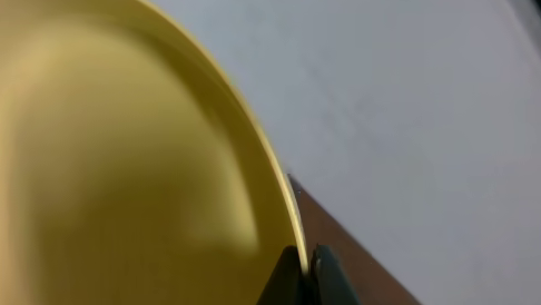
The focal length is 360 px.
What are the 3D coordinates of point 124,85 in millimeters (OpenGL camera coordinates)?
(-47, 22, -120)

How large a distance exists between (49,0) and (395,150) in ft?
1.431

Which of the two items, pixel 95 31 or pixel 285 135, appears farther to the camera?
pixel 285 135

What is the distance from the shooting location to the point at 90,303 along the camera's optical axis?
0.141 m

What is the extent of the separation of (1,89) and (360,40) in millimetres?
354

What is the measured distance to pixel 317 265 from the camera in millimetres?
79

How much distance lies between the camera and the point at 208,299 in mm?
120

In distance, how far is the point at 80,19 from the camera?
0.118 metres

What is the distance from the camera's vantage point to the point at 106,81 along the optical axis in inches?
4.80

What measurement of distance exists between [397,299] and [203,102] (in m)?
0.622

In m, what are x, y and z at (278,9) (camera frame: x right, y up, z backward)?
(0.010, 0.166, -0.413)

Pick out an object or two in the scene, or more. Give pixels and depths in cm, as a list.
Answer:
- pale yellow plate [89,177]: 13.3 cm

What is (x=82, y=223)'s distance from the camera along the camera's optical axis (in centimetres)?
13.9

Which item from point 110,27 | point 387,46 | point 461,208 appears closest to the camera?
point 110,27

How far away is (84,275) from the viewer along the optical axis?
141 mm

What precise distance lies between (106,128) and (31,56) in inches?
1.47

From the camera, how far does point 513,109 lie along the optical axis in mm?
411

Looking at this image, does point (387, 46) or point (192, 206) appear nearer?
point (192, 206)
